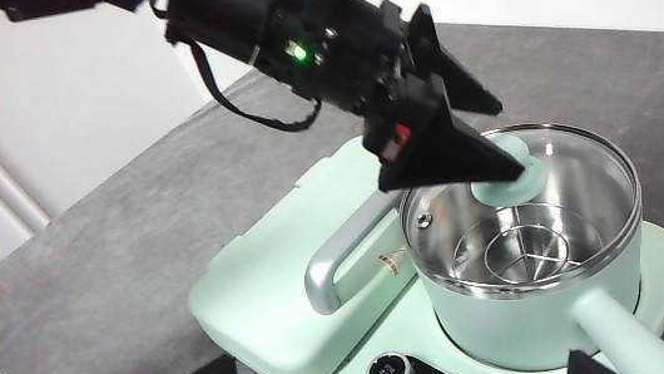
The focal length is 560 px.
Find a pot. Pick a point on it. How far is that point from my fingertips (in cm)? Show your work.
Where the fingertips would meet: at (405, 371), depth ≈ 12.3 cm
Pot: at (525, 262), depth ≈ 38.4 cm
Forward = object depth - fingertip depth = 38.4 - 12.3 = 26.1 cm
Right of the fingertips ≈ 8.4 cm
Down from the fingertips ≈ -1.1 cm
Total distance = √(forward² + right² + down²) = √(26.1² + 8.4² + (-1.1)²) = 27.4 cm
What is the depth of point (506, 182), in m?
0.342
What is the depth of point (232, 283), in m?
0.489
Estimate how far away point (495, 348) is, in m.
0.379
